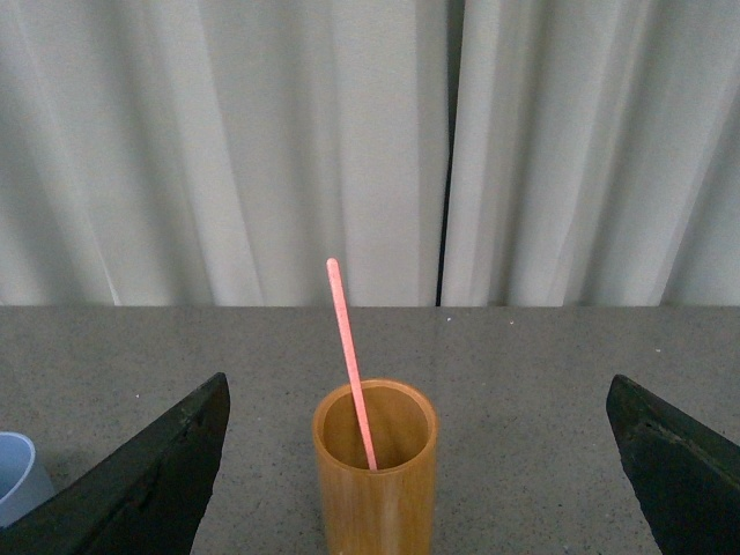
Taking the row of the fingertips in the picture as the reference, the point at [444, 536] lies below it.
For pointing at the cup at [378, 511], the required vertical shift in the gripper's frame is down.
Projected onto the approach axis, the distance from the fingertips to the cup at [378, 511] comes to 3.6 in.
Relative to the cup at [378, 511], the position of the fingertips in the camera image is higher.
